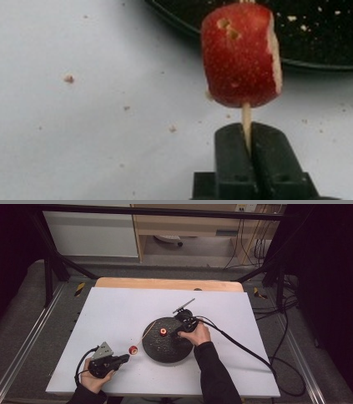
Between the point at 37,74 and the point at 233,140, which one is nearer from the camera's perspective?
the point at 233,140

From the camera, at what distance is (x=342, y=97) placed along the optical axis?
177 millimetres

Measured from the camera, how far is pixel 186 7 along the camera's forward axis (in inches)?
7.42

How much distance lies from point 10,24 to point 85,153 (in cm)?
9.5

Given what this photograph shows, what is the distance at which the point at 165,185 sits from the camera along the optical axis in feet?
0.466

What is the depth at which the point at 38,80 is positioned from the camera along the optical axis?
0.577ft

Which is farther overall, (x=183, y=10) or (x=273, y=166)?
(x=183, y=10)

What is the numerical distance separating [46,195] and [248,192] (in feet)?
0.304

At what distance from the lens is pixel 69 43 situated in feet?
0.636

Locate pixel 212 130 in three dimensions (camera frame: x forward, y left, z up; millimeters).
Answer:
(161, -17, -14)

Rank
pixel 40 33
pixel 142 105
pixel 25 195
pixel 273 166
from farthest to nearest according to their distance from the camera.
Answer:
pixel 40 33
pixel 142 105
pixel 25 195
pixel 273 166

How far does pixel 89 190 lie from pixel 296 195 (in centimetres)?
9.2

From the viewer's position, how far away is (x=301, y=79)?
7.26 inches

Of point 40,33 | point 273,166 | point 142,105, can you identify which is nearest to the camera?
point 273,166

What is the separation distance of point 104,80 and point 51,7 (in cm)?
6.5

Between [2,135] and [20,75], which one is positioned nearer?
[2,135]

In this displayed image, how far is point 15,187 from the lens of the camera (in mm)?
140

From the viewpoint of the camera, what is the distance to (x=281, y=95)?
0.176m

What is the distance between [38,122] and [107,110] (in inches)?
1.16

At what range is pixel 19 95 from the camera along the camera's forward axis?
0.170m

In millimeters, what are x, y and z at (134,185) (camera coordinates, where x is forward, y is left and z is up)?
(142, 17, -34)

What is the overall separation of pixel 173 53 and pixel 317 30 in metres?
0.080

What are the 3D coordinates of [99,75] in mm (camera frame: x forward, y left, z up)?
(179, 37, 11)
